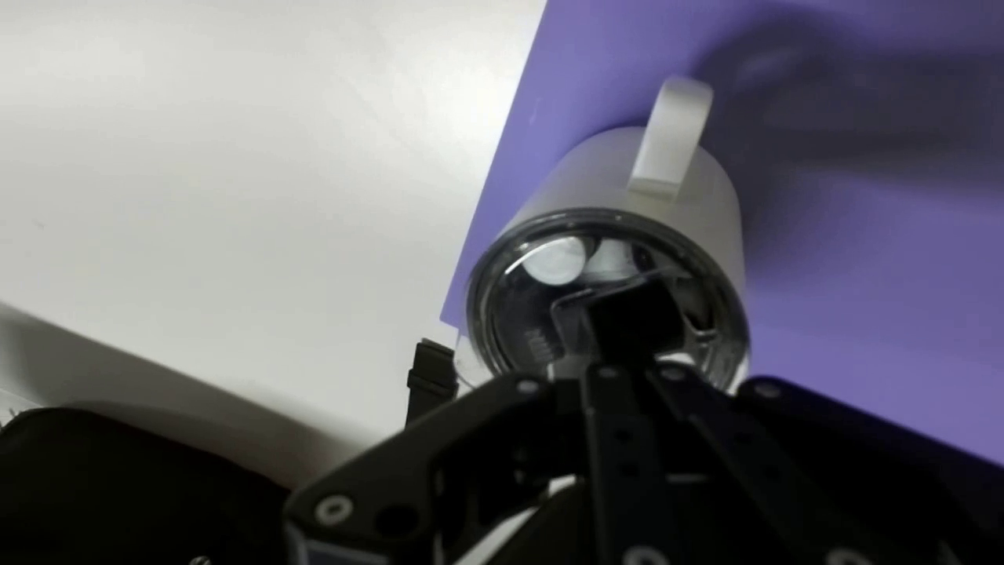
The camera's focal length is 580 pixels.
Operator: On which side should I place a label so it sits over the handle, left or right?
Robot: Right
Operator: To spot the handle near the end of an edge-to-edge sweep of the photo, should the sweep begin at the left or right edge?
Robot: Left
